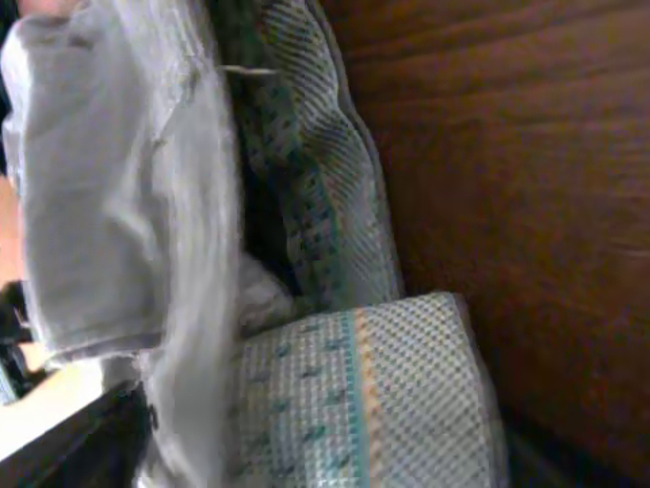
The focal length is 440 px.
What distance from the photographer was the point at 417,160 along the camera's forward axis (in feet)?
0.318

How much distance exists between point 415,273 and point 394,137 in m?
0.032

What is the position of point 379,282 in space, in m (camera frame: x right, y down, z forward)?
(0.013, 0.009, 0.106)

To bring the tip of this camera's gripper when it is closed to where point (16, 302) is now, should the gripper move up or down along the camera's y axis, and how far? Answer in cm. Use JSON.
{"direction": "down", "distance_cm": 2.6}

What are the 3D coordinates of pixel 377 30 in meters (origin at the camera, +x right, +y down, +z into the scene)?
(0.011, -0.047, 0.098)

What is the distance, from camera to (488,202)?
86 mm

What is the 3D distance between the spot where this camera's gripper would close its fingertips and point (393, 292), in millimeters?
33

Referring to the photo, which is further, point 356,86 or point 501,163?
point 356,86

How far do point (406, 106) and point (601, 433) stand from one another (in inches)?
2.83

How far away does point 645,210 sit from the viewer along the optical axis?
67mm

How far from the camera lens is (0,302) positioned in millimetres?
402

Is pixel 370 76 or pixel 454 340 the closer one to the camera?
pixel 454 340

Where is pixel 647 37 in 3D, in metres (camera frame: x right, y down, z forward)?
(0.045, -0.029, 0.063)

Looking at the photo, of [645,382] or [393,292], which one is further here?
[393,292]

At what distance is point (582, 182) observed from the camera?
0.239ft

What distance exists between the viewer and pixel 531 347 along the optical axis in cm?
8.6

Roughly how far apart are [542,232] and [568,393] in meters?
0.030

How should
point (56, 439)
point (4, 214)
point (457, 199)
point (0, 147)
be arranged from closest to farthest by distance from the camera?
1. point (56, 439)
2. point (457, 199)
3. point (0, 147)
4. point (4, 214)

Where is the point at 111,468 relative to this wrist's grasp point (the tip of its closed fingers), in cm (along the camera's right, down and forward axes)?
(-3.2, 0.5, -2.0)

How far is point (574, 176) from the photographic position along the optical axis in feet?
0.241

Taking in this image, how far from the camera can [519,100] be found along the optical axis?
0.078m

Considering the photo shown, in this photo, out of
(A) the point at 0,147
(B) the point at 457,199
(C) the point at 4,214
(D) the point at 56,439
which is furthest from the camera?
(C) the point at 4,214

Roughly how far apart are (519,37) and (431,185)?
0.032 meters

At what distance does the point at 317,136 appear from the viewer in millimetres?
112

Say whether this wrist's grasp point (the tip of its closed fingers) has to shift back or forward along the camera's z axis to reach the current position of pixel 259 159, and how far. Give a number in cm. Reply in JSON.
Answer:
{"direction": "forward", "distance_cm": 2.6}

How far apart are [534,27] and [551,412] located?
6.9 cm

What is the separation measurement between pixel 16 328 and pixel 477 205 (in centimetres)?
41.1
